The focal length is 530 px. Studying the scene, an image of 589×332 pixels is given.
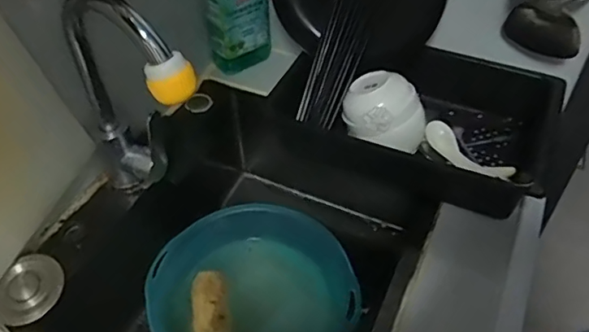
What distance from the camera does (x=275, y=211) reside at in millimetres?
792

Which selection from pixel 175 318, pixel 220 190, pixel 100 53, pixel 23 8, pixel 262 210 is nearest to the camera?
pixel 23 8

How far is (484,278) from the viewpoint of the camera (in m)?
0.663

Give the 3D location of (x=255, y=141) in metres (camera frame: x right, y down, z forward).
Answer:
(-0.067, -0.043, 0.914)

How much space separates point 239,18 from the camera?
802mm

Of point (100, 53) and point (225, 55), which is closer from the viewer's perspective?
point (100, 53)

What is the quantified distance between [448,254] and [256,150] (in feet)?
1.295

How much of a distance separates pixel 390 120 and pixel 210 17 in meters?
0.331

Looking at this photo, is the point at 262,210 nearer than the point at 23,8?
No

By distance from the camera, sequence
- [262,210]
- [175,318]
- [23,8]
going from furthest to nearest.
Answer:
[262,210] > [175,318] > [23,8]

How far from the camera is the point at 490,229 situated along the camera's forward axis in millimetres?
692

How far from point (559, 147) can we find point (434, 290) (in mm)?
351

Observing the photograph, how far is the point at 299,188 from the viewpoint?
3.115 ft

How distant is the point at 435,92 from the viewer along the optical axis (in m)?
0.810

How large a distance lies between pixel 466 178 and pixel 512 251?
0.128m

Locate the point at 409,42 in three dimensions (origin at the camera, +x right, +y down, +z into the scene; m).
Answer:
(0.172, -0.185, 0.776)

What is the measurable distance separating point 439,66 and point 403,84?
10.1cm

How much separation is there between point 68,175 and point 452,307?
0.483 metres

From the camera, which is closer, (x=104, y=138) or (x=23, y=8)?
(x=23, y=8)

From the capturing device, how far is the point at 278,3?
0.763 metres

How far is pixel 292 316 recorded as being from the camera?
2.753 ft

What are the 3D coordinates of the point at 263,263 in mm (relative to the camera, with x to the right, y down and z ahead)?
(-47, 148, 823)

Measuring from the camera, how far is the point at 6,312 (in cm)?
59.8
